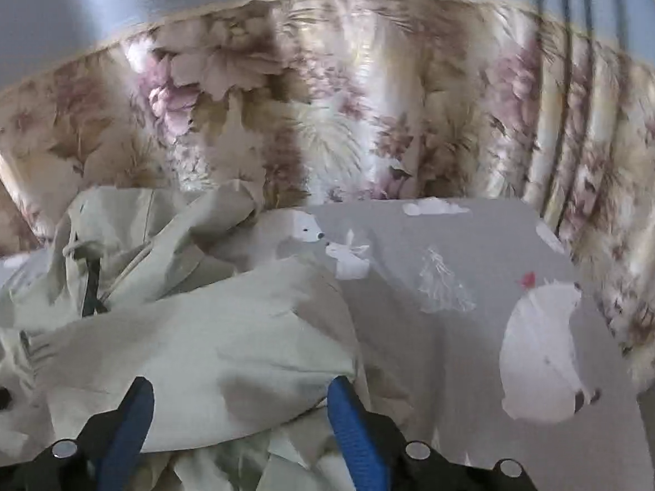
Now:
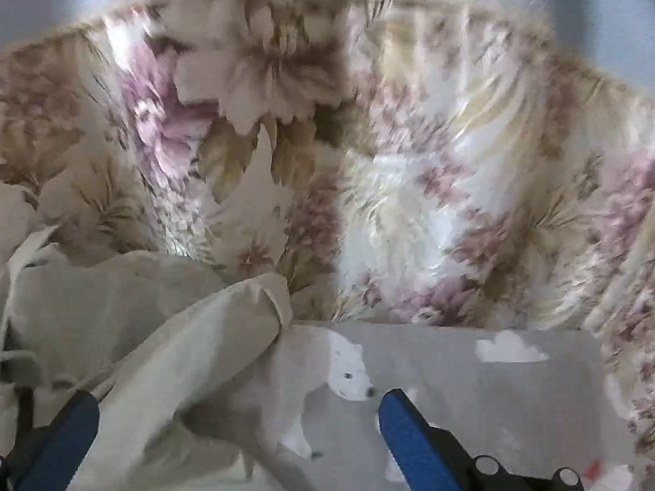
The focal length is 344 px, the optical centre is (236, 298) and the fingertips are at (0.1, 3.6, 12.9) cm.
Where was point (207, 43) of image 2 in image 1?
[187, 48]
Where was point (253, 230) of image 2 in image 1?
[238, 164]
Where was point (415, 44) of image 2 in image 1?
[316, 21]
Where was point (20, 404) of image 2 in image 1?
[89, 273]
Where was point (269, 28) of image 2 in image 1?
[224, 32]
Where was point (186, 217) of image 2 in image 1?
[191, 160]
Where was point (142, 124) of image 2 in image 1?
[154, 104]
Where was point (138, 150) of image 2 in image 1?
[153, 123]
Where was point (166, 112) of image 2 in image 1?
[169, 93]
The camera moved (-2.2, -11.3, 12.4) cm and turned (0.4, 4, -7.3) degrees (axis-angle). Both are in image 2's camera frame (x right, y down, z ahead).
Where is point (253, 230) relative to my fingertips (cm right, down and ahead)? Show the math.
Match in image 1: (238, 164)
Lens distortion: too large to triangulate
Depth by eye ≈ 31.5 cm
Right of the camera = (x - centre x) * depth / focal length = (253 - 236) * 31.5 / 344 = 1.6 cm
Down from the camera = (y - centre y) * depth / focal length = (230 - 298) * 31.5 / 344 = -6.2 cm
From the fingertips = (right, down, depth) - fingertips = (1.6, -6.2, 31.5) - (0.1, 3.6, 12.9) = (1.5, -9.8, 18.6) cm
Would closing now pinch that exact spot? no
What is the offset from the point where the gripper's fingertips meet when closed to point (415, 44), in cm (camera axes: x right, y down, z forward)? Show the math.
Match in image 1: (316, 21)
Lens distortion: too large to triangulate
Depth by eye ≈ 17.3 cm
Right of the camera ≈ 13.1 cm
Down from the camera ≈ -18.6 cm
From the fingertips = (right, down, depth) - fingertips = (13.1, -18.6, 17.3) - (0.1, 3.6, 12.9) = (13.0, -22.2, 4.4) cm
Would closing now pinch that exact spot? no
